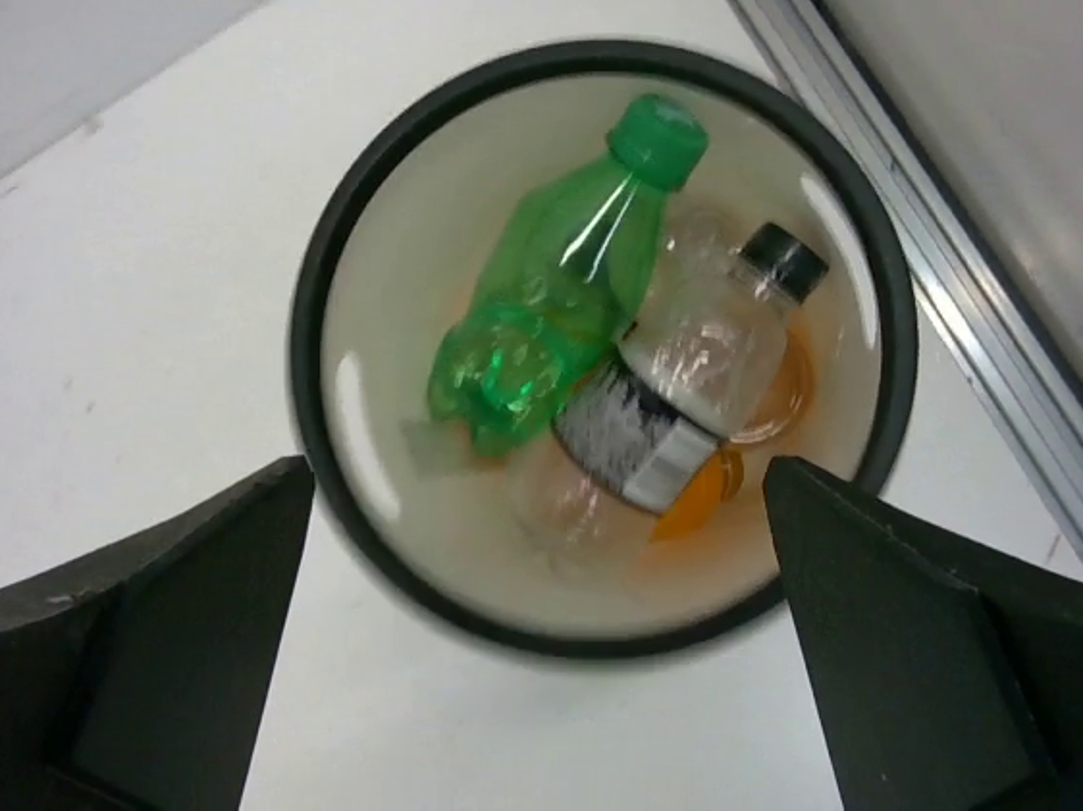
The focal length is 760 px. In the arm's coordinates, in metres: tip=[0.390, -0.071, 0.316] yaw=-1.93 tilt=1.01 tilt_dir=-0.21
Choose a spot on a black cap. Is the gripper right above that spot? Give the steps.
Black cap: pixel (773, 251)
Going straight down, the gripper lands at: (628, 472)
Gap right in the image ≈ 0.056 m
Gap up in the image ≈ 0.078 m
Image right, in the arm's axes = (cos(yaw), sin(yaw)) = (cos(-1.93), sin(-1.93)) = (-0.352, -0.936)
Image up, in the arm's axes = (-sin(yaw), cos(yaw)) = (0.936, -0.352)
Move = gap right × image right + gap up × image up = 0.056 × (-0.352, -0.936) + 0.078 × (0.936, -0.352) = (0.053, -0.080) m
New position = tip + move = (0.390, -0.071) + (0.053, -0.080) = (0.443, -0.151) m
Distance to move = √(0.053² + (-0.080)²) = 0.096 m
Lined up (within 0.02 m)? 0.096 ≥ 0.02, so no
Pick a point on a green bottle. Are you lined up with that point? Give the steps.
Green bottle: pixel (598, 228)
Going straight down, the gripper lands at: (628, 472)
Gap right in the image ≈ -0.006 m
Gap up in the image ≈ 0.089 m
Image right, in the arm's axes = (cos(yaw), sin(yaw)) = (cos(-1.93), sin(-1.93)) = (-0.352, -0.936)
Image up, in the arm's axes = (-sin(yaw), cos(yaw)) = (0.936, -0.352)
Move = gap right × image right + gap up × image up = -0.006 × (-0.352, -0.936) + 0.089 × (0.936, -0.352) = (0.085, -0.026) m
New position = tip + move = (0.390, -0.071) + (0.085, -0.026) = (0.475, -0.097) m
Distance to move = √(0.085² + (-0.026)²) = 0.089 m
Lined up (within 0.02 m)? 0.089 ≥ 0.02, so no
